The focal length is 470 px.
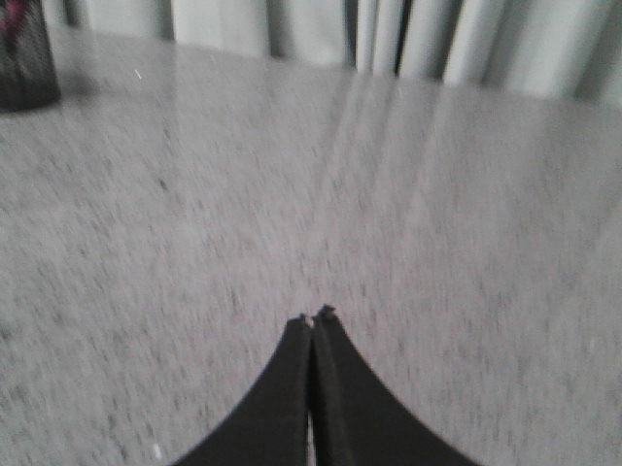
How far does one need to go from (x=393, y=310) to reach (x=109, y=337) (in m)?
0.137

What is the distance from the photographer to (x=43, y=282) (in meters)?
0.239

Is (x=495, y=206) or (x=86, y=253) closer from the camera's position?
(x=86, y=253)

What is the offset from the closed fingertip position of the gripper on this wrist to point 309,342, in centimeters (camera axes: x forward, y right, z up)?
(-2.0, -0.2, 0.7)

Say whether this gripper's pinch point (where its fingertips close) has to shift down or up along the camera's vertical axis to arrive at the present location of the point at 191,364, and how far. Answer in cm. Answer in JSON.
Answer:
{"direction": "down", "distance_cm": 3.0}

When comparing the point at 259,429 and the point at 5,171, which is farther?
the point at 5,171

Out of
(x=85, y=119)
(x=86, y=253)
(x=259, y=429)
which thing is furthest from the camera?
(x=85, y=119)

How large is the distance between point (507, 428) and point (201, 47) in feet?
1.896

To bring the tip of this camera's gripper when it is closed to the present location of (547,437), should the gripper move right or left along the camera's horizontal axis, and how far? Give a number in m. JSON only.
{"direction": "right", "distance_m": 0.093}

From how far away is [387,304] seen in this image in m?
0.249

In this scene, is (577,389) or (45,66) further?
(45,66)

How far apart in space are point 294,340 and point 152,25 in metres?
0.639

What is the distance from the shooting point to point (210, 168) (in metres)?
0.354

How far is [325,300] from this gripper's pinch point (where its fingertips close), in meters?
0.131

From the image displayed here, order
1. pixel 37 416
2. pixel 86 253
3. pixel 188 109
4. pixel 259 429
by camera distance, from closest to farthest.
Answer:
1. pixel 259 429
2. pixel 37 416
3. pixel 86 253
4. pixel 188 109

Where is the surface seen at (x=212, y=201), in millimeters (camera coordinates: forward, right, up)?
(316, -68, 14)

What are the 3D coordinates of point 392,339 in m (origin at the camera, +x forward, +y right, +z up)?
(0.230, 0.037, -0.056)

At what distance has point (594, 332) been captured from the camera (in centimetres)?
24.7

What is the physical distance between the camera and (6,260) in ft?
0.822

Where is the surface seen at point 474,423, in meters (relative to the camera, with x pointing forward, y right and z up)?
(0.195, 0.065, -0.082)

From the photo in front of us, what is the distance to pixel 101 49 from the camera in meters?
0.571

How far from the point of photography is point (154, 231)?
0.283 metres

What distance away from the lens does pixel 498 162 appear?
1.342 ft

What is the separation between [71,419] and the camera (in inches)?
7.15

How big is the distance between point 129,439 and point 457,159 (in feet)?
1.072

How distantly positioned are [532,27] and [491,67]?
0.064m

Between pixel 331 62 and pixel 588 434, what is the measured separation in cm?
53.4
